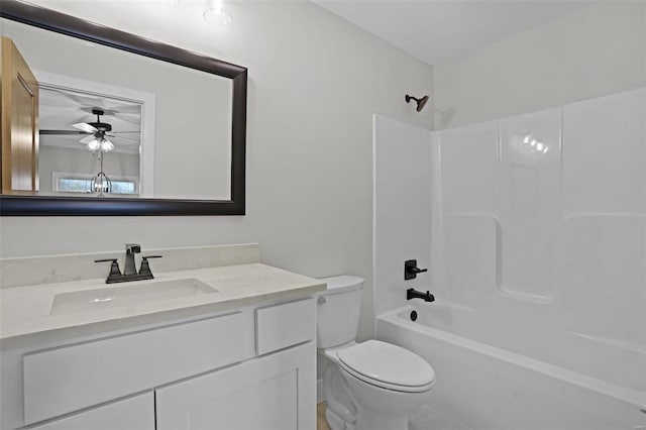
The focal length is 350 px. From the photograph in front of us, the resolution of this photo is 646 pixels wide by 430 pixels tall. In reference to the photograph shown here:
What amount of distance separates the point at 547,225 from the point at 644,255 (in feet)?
1.54

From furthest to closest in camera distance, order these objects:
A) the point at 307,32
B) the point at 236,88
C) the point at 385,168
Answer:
the point at 385,168 → the point at 307,32 → the point at 236,88

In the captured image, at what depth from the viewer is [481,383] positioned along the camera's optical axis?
65.9 inches

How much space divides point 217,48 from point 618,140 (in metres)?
2.16

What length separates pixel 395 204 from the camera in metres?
2.43

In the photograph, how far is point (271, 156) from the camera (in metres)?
1.78

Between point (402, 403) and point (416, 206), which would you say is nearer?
point (402, 403)

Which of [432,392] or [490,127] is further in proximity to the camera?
[490,127]

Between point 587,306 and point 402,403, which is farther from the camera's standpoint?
point 587,306

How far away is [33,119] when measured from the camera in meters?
1.19

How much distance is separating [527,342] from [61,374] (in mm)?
2393

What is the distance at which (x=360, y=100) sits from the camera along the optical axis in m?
2.23

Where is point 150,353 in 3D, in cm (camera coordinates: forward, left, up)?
(88, 44, -35)

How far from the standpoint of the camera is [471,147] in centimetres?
253

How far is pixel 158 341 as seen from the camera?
89 centimetres

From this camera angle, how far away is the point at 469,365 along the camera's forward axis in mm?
1719

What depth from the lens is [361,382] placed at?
1.50m

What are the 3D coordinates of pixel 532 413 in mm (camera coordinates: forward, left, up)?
(1506, -911, -863)

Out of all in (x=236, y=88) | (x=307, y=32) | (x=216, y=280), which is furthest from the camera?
(x=307, y=32)

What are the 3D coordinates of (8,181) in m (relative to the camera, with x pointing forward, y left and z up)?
(1.13, 1.03, 0.11)

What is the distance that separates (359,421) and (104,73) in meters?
1.87

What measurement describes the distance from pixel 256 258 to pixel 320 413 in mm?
972

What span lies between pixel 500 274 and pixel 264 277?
5.84 ft
